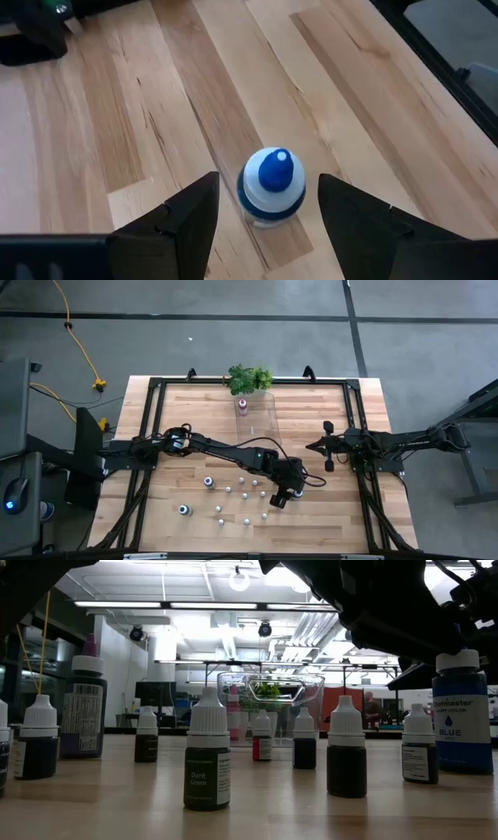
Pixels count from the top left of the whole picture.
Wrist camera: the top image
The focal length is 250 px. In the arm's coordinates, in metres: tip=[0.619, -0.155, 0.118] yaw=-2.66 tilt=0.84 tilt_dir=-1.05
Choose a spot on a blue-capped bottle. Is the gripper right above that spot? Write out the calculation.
Blue-capped bottle: at (271, 189)
Going straight down, the gripper lands at: (274, 186)
Offset right in the picture ~ -0.001 m
Offset up in the picture ~ -0.005 m
Picture right, in the arm's axes = (cos(yaw), sin(yaw)) = (cos(-2.66), sin(-2.66)) = (-0.886, -0.463)
Picture up, in the arm's axes = (-sin(yaw), cos(yaw)) = (0.463, -0.886)
Move = offset right * picture right + offset up * picture up = -0.001 * (-0.886, -0.463) + (-0.005) * (0.463, -0.886) = (-0.001, 0.005) m
Goal = tip + move = (0.619, -0.155) + (-0.001, 0.005) = (0.618, -0.150) m
Length of the move = sqrt((-0.001)**2 + 0.005**2) = 0.005 m
Lined up (within 0.02 m)? 0.005 < 0.02, so yes
